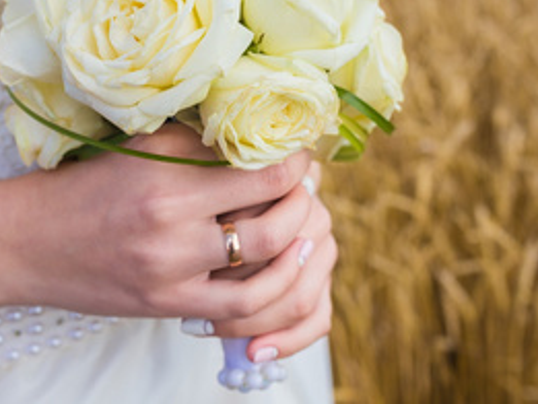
Q1. Not the pixel distance, the real one: how far is the white bouquet at x=200, y=29 from the surface at x=281, y=120?
A1. Approximately 0.054 metres.

Q2. Not the pixel distance, the real one: how far is the surface at x=167, y=21 from the white rose at x=151, y=34?
A2. Approximately 0.009 metres.

Q3. Not the pixel distance, the real one: how far is the surface at x=252, y=145 from the surface at x=262, y=236?
A3. Approximately 0.060 metres.

Q4. Work out how far the white bouquet is from the camera's viewpoint.
A4. Approximately 0.585 metres.

Q5. Distance of the white rose at x=151, y=34 from the lens?
A5. Approximately 0.577 metres.

Q6. is the surface at x=281, y=120 closer than 0.8 metres to the camera
A6. Yes.

Q7. What depth does the camera see the surface at x=262, y=236 at?
A7. Approximately 0.645 metres.

